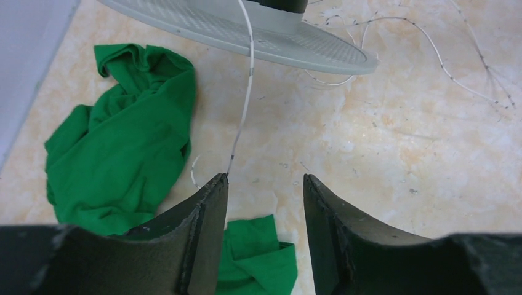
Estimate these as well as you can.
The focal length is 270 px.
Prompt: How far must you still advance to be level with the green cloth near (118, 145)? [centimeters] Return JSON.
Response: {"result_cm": 11.1}

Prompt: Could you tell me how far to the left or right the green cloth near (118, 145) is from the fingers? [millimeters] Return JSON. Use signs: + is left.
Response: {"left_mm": 166}

